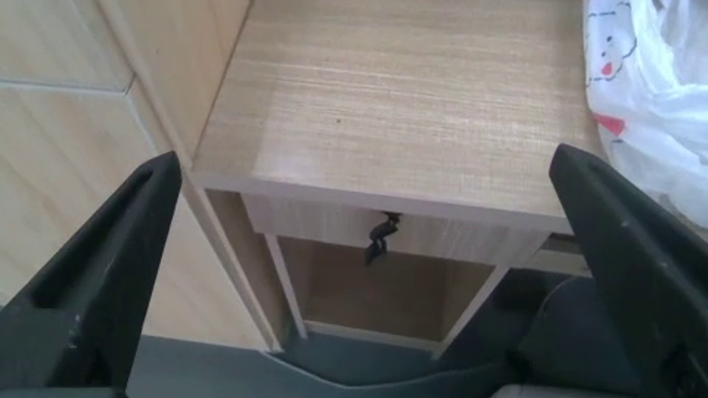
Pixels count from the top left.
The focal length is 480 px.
Along the camera's viewing axis, point column 106, row 115 is thirty centimetres out.
The 3D distance between point column 167, row 348 and point column 497, row 44 comes to eighty-three centimetres.
Measured from the camera, the closer of point column 359, row 239 and point column 167, row 348 is point column 359, row 239.
Seen from the camera, point column 658, row 8 lies at a depth of forty-five centimetres.
The distance between the lens and point column 404, row 319 is eighty-nine centimetres.
Seen from the camera, point column 497, row 44 lies at a depth of forty-five centimetres.
The depth of point column 286, row 65 is forty-three centimetres.
The distance separating point column 404, row 319 and point column 359, row 239 is roughly forty-six centimetres.
